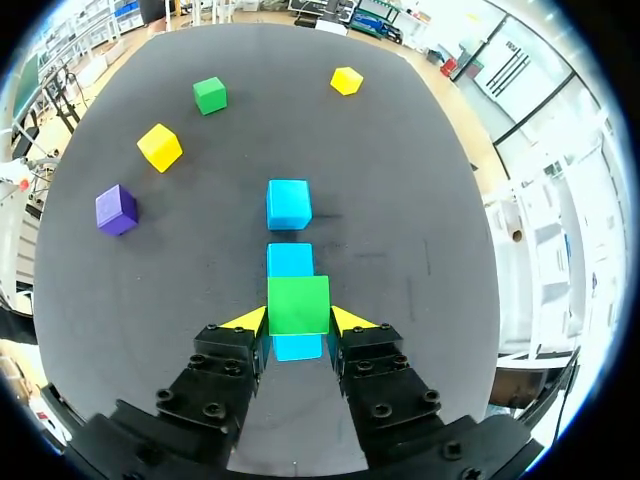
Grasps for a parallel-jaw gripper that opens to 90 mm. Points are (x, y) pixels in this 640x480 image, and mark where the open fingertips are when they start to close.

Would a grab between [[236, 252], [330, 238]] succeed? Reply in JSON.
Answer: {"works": false, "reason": "slips"}

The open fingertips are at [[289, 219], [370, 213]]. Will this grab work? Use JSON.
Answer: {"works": false, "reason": "finger_hits_object"}

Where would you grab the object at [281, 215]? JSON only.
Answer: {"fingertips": [[254, 209], [317, 211]]}

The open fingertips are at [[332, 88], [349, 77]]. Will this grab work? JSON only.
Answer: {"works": true}

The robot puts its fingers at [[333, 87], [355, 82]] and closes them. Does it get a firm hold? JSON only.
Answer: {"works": true}

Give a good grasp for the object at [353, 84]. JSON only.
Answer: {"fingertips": [[326, 72], [364, 98]]}

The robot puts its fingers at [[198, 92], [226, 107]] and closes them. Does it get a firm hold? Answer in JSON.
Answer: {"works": true}

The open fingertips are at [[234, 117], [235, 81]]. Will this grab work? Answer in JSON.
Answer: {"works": false, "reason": "slips"}

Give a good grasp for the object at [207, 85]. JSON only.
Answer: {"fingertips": [[189, 109], [230, 93]]}

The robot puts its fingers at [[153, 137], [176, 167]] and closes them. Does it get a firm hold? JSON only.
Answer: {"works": true}

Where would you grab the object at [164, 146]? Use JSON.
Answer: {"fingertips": [[138, 162], [185, 137]]}

